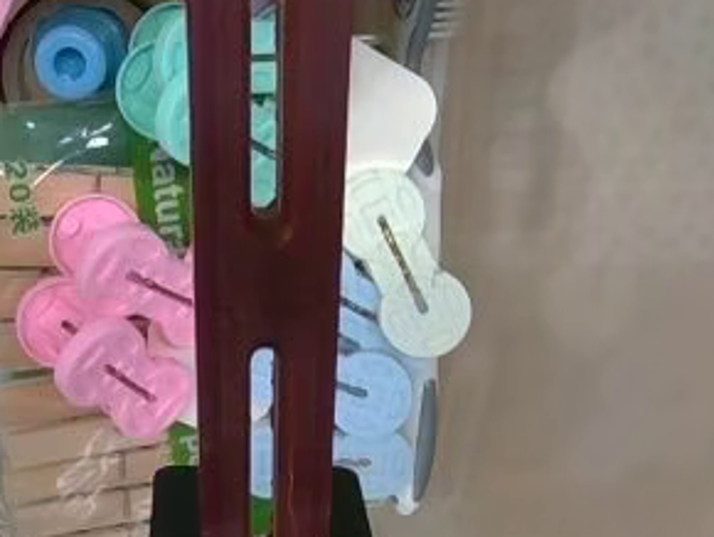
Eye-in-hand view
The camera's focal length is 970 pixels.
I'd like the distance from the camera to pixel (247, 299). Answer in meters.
Roughly 0.137 meters.
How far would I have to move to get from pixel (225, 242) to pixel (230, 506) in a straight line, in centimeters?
Roughly 4.1 centimeters.
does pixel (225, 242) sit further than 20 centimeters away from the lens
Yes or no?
No.
